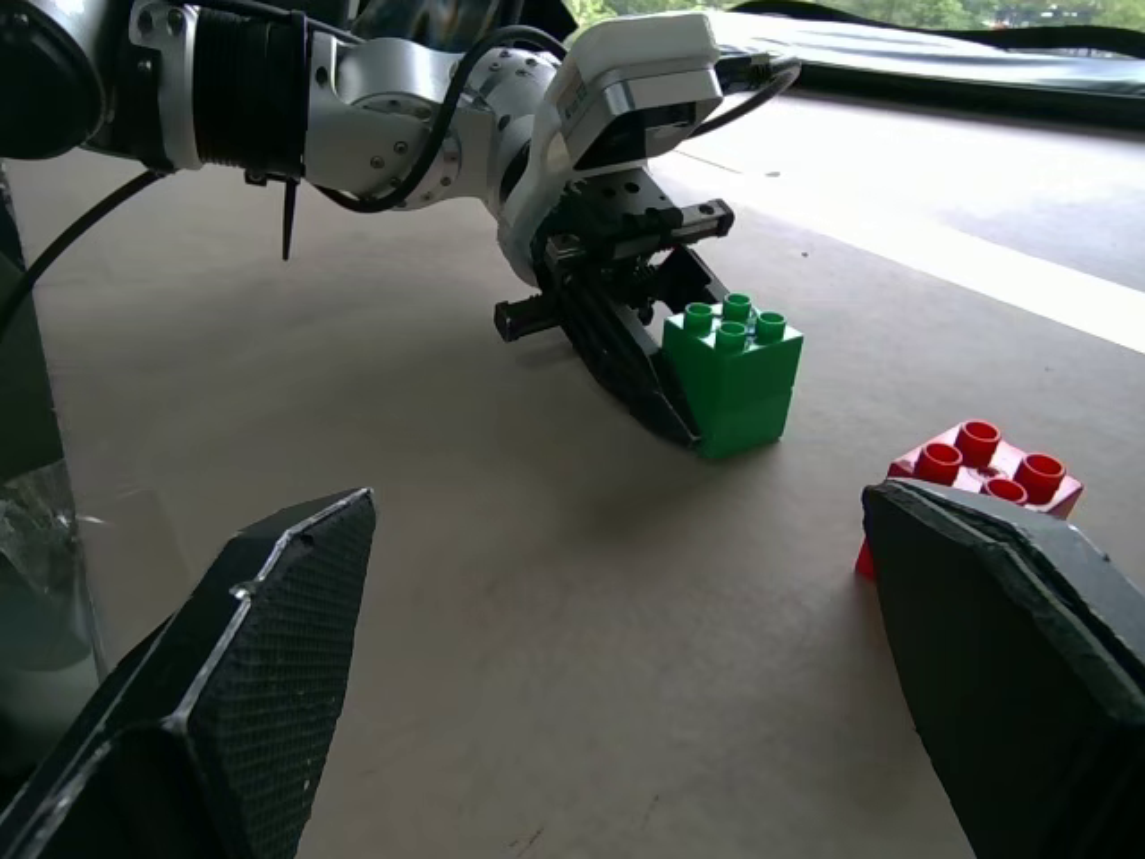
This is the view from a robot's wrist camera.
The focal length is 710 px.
Query: Across, is the green cube bigger than 0.8 in? (Y/N)
Result: Y
Query: Compute the depth of the green cube in camera coordinates. [inches]
Result: 8.6 in
